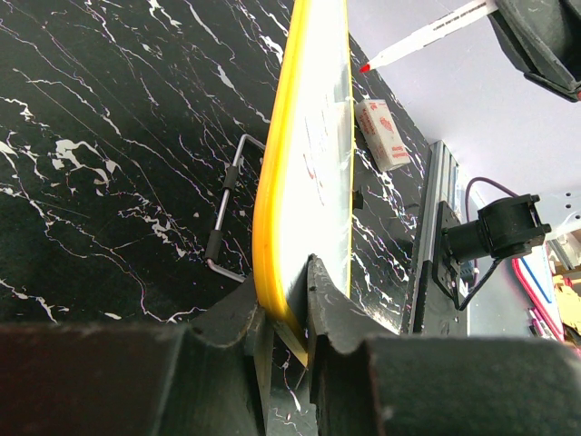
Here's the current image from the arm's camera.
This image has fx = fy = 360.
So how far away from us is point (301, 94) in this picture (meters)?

It's about 0.115 meters away.

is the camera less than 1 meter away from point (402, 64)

yes

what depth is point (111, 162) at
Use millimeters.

It's roughly 255 millimeters from the lens.

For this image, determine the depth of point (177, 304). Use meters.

Looks like 0.254 meters.

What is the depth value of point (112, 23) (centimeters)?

Approximately 29.6 centimeters.

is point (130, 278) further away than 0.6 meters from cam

no

